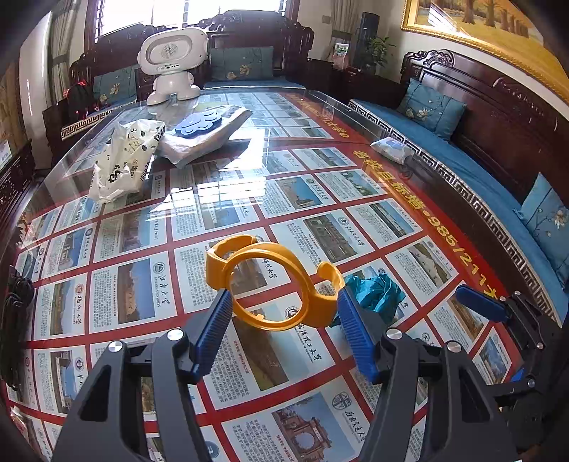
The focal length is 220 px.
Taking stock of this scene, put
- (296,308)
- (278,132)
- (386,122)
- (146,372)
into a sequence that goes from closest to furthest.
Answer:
(146,372), (296,308), (278,132), (386,122)

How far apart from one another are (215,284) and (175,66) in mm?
791

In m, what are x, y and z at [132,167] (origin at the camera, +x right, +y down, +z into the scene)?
(-0.200, -0.091, 0.224)

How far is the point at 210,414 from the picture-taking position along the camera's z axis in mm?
109

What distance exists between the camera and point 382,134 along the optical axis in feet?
1.732

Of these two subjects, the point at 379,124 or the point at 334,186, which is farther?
the point at 379,124

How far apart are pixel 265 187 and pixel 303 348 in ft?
0.675

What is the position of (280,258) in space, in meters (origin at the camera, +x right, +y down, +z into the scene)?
(-0.003, 0.013, 0.128)

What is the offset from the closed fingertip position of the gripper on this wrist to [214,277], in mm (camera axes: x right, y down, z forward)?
(-51, -6, 19)

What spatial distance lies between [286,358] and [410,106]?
5.548 feet

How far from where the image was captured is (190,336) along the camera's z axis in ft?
0.255

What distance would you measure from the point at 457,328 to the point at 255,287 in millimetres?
223

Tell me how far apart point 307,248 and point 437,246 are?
0.189 meters

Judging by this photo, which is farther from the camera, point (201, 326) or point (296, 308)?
point (296, 308)

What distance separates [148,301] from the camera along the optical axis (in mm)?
159

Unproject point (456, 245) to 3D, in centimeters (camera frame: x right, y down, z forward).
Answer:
(26.0, 1.2, 25.8)

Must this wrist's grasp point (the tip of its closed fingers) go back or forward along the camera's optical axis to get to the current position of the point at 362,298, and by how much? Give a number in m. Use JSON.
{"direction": "forward", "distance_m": 0.021}

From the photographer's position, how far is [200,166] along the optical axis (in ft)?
1.000

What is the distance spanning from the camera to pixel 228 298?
0.115 m

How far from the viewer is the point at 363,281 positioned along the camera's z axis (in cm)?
16.4

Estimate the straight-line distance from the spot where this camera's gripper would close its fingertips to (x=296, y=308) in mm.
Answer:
54

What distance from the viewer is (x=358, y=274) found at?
20.7cm

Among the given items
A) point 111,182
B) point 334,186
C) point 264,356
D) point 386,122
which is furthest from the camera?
point 386,122

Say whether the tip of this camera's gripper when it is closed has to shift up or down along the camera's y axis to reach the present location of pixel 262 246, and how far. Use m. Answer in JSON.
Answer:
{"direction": "up", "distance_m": 0.029}

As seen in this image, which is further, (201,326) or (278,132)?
(278,132)

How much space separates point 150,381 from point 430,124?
1.650 meters

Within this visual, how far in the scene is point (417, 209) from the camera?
0.300 meters
